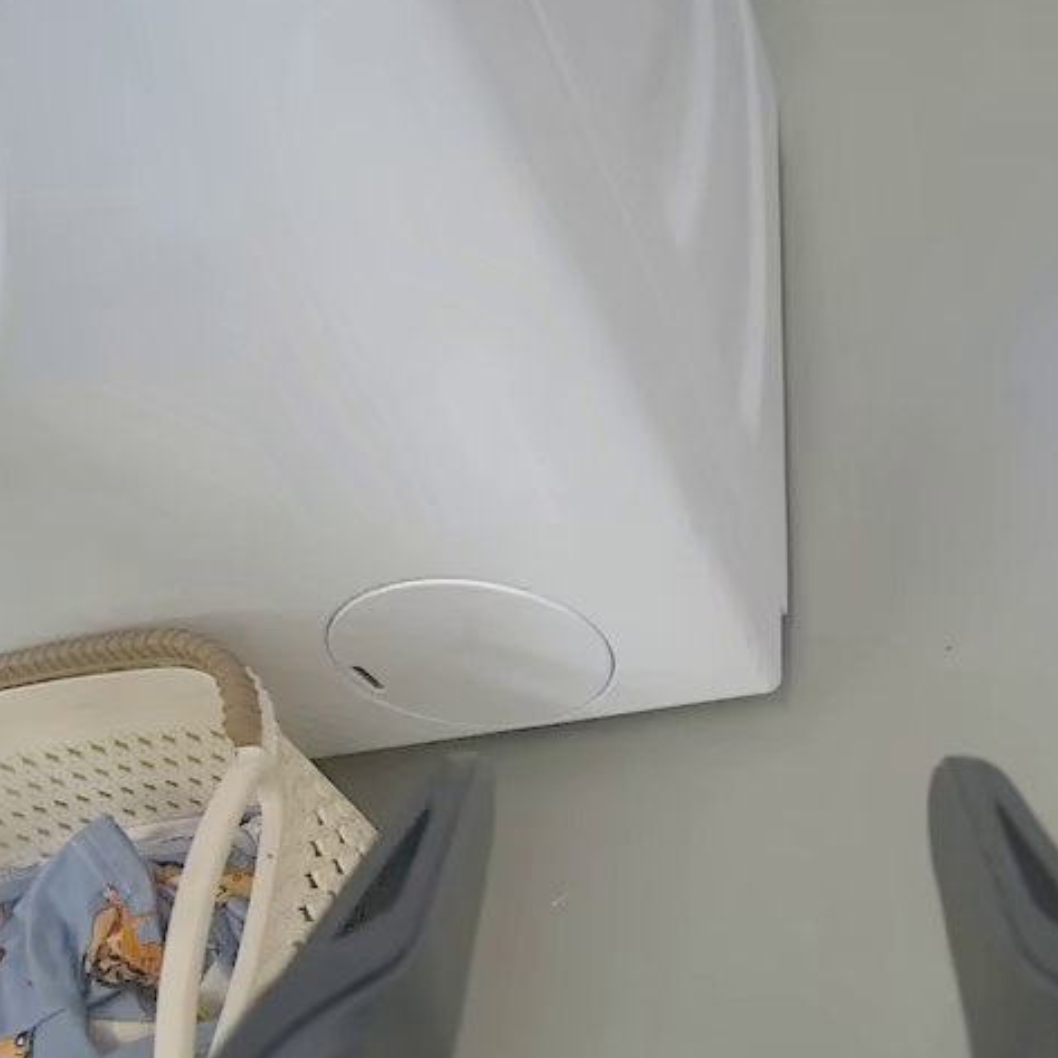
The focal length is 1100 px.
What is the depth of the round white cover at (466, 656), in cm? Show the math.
Physical size: about 10.9 cm
Endpoints: (329, 656), (613, 656)
Size in pixels = 613 - 329 = 284 px
Distance = focal length * physical size / size in pixels = 1100 * 10.9 / 284 = 42.2 cm
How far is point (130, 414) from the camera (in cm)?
30.8
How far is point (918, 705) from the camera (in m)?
0.440
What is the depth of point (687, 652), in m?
0.413
